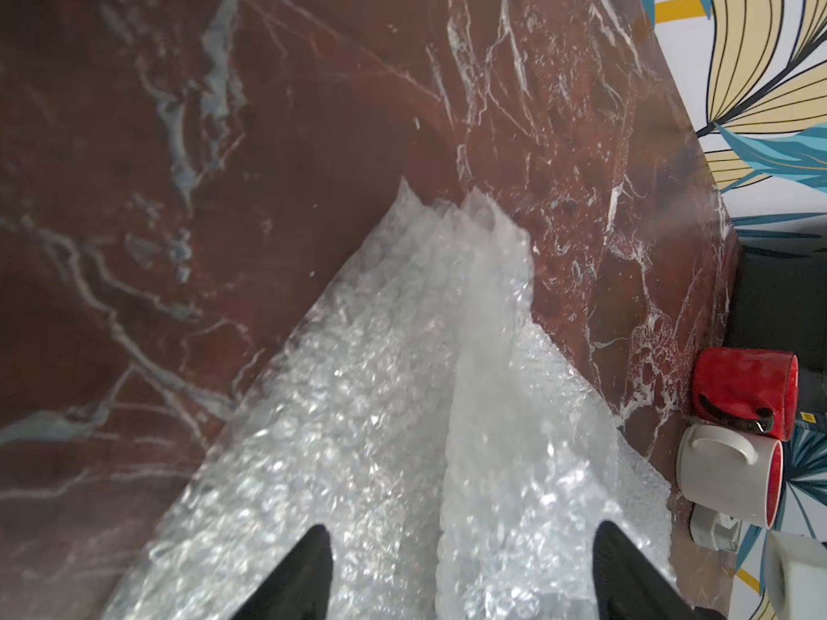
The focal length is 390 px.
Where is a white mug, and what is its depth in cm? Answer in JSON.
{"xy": [729, 462], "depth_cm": 38.9}
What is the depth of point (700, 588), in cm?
52.5
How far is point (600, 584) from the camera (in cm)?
8.9
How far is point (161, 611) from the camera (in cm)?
12.0
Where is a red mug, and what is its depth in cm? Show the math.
Location: (744, 381)
Edge pixels: (740, 431), (748, 349)
Size in pixels = sqrt((748 - 740)^2 + (431 - 349)^2) = 82 px
Physical size ≈ 8.6 cm
Distance from the camera = focal length * physical size / size in pixels = 390 * 8.6 / 82 = 40.9 cm
